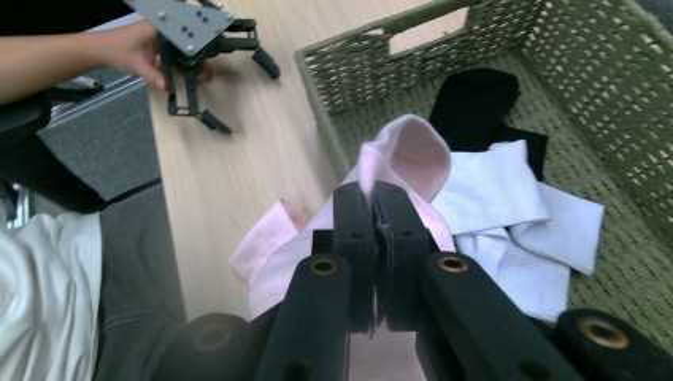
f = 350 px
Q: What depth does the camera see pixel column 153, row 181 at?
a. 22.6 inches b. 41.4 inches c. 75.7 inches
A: a. 22.6 inches
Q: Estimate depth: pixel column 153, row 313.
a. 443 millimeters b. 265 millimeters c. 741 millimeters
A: a. 443 millimeters
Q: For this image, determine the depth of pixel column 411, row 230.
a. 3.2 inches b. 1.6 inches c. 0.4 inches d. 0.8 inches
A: a. 3.2 inches
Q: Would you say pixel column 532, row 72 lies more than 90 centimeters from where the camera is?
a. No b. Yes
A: a. No
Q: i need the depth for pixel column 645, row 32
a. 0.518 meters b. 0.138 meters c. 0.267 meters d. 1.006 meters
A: c. 0.267 meters
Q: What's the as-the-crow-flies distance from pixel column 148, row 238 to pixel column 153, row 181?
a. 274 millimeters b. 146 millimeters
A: b. 146 millimeters
